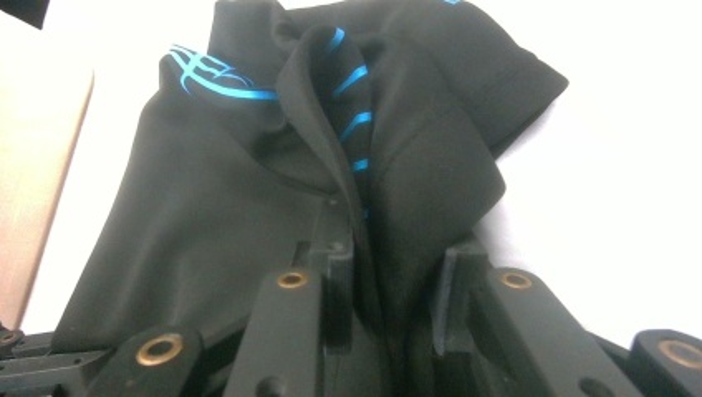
> Out of the surface at [45, 268] and the surface at [479, 27], which one is the farther away?
surface at [45, 268]
> Estimate the distance between the camera and the surface at [244, 215]. Measure in mm. Number only.
151
> i need the depth for the surface at [649, 310]
Measure in mm. Number only.
91
